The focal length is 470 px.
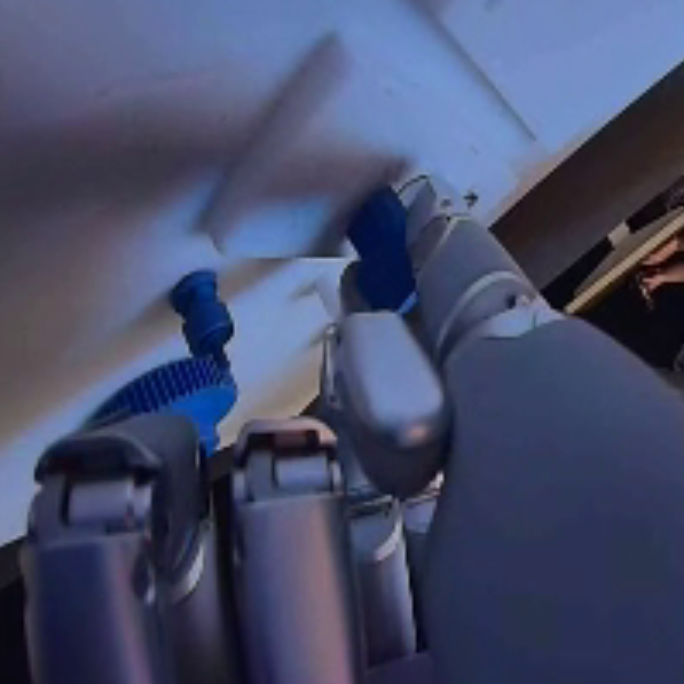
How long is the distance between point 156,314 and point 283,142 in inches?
2.37

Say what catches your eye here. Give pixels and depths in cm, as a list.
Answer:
- blue peg (201, 307): 12.8 cm

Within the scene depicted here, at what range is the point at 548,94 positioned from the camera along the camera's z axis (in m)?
0.133

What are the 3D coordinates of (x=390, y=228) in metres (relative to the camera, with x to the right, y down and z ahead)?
(0.013, -0.025, 0.126)

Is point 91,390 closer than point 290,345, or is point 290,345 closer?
point 91,390

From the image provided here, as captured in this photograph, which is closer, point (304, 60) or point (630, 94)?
point (304, 60)

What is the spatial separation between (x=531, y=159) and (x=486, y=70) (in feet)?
0.272

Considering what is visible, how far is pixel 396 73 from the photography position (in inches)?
3.98

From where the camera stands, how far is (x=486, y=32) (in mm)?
93

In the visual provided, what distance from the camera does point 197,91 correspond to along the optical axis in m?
0.081

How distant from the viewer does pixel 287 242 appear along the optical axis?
127mm

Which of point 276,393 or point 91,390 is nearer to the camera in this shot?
point 91,390

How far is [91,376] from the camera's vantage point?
13.6 cm

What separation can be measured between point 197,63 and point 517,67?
81 millimetres

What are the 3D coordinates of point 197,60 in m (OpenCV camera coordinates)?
(-0.027, -0.038, 0.075)

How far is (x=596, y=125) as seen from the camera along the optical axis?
18.5 cm

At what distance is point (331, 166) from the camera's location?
11.1 centimetres

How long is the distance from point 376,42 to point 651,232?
160.6 cm
